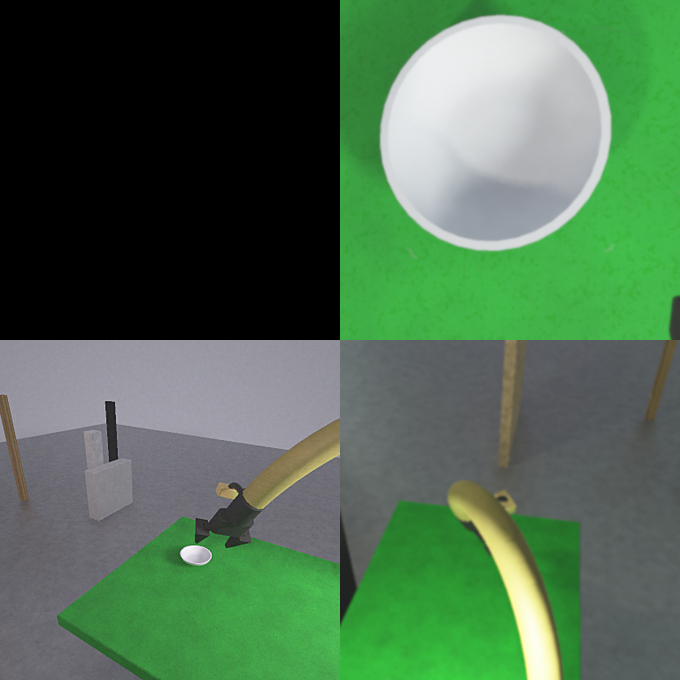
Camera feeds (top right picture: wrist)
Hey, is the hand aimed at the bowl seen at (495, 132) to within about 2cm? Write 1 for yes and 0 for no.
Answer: 1
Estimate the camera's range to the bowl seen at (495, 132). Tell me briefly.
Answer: Looks like 20.4cm.
